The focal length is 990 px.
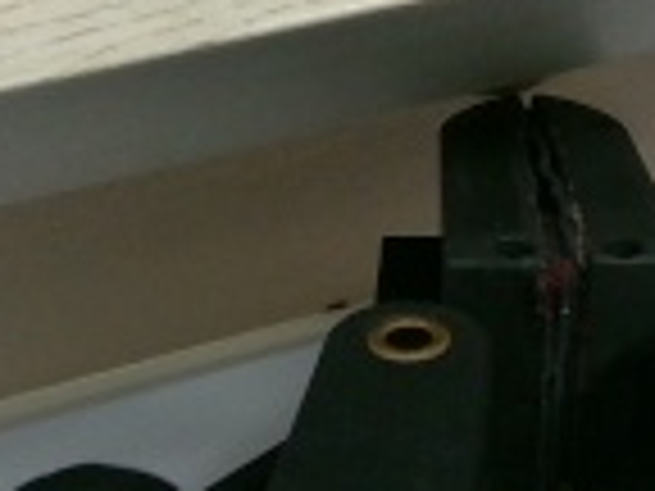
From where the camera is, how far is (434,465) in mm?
60

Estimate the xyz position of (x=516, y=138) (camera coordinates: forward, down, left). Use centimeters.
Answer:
(9.6, -1.1, -1.9)

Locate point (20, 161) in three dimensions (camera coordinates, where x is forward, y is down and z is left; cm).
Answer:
(9.0, -0.8, 2.7)

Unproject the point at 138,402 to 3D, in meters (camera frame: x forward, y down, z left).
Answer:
(0.250, 0.037, 0.045)

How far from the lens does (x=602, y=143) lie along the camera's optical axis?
0.095 meters

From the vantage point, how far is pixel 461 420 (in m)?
0.064

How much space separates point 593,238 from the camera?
0.078 metres

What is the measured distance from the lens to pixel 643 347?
78 millimetres

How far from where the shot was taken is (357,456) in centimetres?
6.1

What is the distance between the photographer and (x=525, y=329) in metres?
0.079

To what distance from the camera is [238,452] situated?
240 mm

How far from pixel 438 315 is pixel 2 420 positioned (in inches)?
7.72

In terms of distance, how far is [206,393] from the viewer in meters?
0.250
